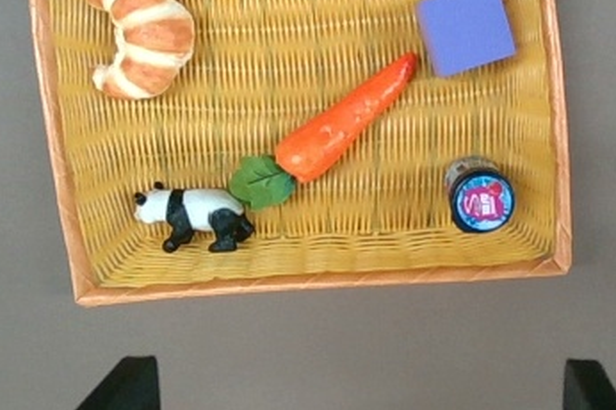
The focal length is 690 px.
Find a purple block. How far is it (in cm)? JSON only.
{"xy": [463, 24], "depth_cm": 52.3}
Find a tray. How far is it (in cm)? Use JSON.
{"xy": [301, 8], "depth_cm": 58.0}
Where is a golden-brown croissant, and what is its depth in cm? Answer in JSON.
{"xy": [152, 20], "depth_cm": 52.9}
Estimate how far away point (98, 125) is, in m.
0.569
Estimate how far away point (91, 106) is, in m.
0.563
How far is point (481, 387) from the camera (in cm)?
61.7
